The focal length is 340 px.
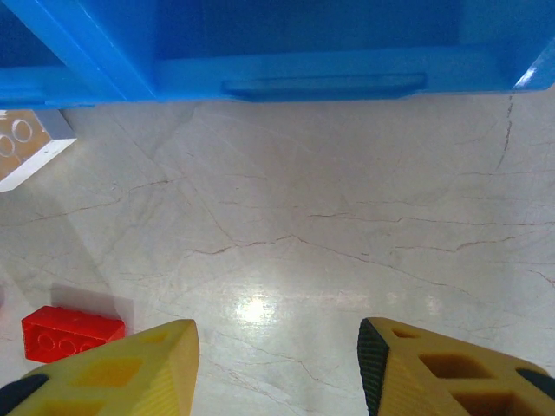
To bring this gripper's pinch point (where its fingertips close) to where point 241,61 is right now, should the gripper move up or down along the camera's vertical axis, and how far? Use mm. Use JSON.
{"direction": "up", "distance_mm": 90}

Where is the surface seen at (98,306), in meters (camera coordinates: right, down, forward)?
(-0.124, 0.069, 0.240)

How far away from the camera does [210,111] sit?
0.191m

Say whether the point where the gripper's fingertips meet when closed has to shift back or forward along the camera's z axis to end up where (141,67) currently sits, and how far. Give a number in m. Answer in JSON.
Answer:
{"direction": "forward", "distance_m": 0.032}

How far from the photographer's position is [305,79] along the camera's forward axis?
0.124 m

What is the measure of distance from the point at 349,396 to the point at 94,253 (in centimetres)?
19.4

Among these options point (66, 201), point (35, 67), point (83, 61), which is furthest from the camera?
point (66, 201)

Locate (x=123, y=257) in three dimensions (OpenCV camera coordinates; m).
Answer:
(-0.100, 0.032, 0.226)

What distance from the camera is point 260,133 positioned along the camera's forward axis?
7.42 inches

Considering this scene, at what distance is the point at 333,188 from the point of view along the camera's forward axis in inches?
7.43

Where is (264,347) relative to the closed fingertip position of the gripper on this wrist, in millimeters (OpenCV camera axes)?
(-7, 56, 130)

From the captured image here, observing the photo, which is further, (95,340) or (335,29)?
(95,340)

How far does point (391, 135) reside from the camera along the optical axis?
176 millimetres

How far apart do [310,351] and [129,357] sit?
0.553ft

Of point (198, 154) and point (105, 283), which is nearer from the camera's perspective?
point (198, 154)

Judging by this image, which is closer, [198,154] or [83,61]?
[83,61]

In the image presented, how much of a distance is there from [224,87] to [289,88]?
25mm

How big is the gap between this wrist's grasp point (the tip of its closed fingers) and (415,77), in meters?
0.097

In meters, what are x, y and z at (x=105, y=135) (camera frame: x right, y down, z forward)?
(-0.102, -0.045, 0.206)

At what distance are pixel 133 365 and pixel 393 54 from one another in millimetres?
120

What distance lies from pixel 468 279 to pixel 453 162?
0.066 metres

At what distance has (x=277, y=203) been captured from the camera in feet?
0.646

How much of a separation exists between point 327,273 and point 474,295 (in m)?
0.082

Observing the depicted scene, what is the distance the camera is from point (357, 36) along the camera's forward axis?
16.5 cm

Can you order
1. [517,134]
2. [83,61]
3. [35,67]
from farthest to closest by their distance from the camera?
[517,134]
[35,67]
[83,61]

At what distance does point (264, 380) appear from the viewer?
230 mm

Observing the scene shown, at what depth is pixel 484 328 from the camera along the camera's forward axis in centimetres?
19.3
